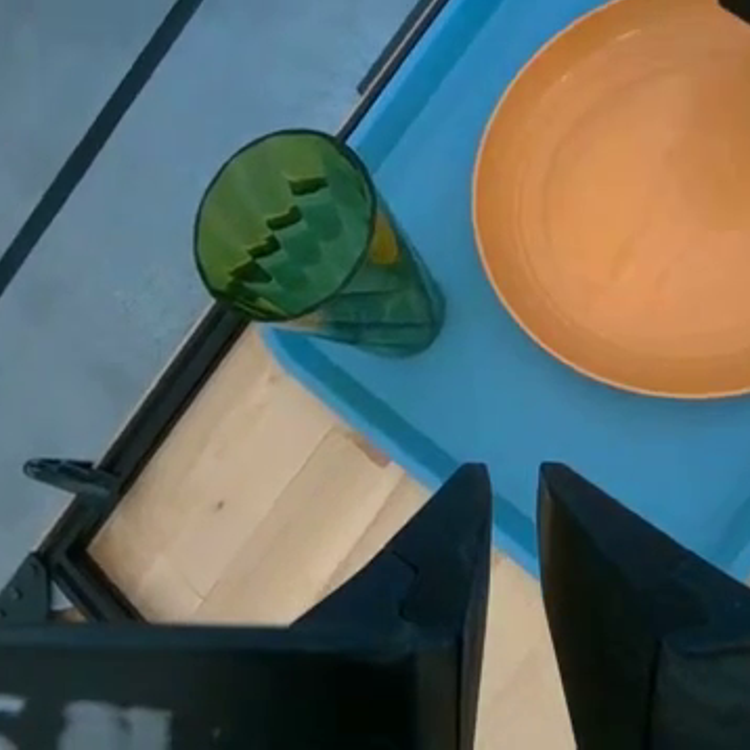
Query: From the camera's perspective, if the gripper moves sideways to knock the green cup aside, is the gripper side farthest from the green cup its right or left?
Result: Right
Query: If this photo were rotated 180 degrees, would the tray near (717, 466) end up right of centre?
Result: No
